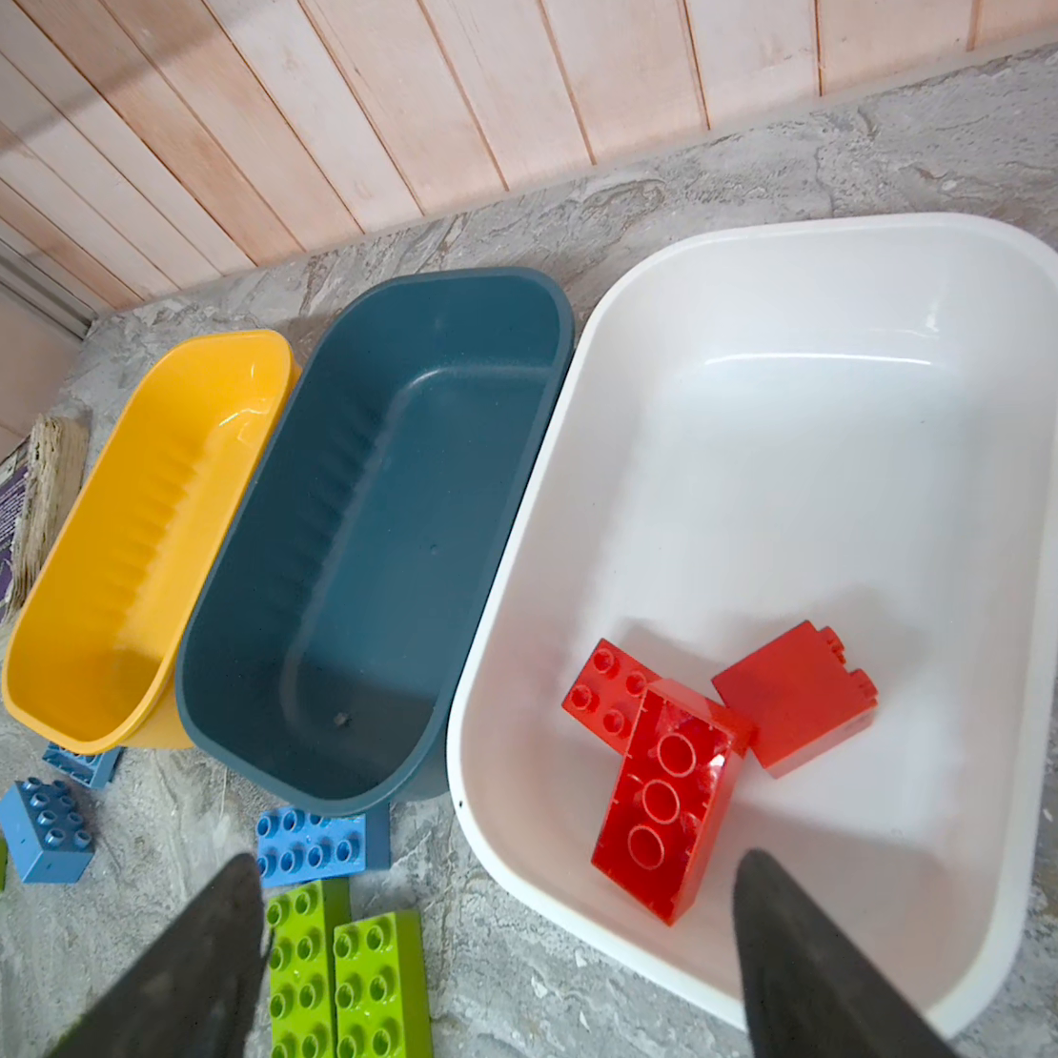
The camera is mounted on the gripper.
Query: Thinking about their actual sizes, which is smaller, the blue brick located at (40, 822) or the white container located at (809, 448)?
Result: The blue brick.
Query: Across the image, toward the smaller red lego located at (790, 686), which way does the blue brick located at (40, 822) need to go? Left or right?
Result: Right.
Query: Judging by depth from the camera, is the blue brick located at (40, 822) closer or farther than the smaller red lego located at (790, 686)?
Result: Farther.
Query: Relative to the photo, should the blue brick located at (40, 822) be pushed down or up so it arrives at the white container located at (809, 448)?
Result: Up.
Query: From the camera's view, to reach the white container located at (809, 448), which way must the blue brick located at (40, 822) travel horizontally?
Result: Right.
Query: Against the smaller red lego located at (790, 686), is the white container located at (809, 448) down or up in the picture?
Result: Up.
